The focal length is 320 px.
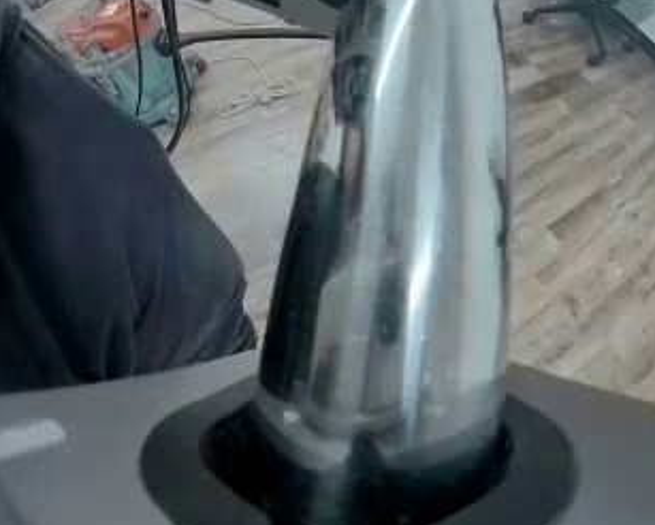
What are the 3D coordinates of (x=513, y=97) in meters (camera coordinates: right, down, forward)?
(0.704, -0.605, 0.985)

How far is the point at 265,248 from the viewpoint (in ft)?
3.011

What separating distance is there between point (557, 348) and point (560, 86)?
3.389ft

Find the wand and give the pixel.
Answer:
(402, 186)

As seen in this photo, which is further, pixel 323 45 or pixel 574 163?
pixel 323 45

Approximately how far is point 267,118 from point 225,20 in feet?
2.209

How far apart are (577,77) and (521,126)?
48.6cm

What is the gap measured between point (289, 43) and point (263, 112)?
376mm

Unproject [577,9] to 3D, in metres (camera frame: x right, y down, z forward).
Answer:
(1.210, -1.173, 0.965)

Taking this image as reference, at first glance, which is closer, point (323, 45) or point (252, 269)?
point (252, 269)

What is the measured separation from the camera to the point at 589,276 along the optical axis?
811 millimetres

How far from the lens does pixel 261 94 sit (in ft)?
3.445

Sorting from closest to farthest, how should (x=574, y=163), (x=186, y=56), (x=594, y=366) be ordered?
(x=594, y=366) → (x=574, y=163) → (x=186, y=56)

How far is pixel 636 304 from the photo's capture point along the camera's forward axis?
77.1 centimetres

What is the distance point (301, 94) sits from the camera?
103.8 cm

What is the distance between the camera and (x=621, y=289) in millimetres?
789

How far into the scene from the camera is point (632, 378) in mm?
726

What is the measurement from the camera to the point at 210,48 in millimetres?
1138
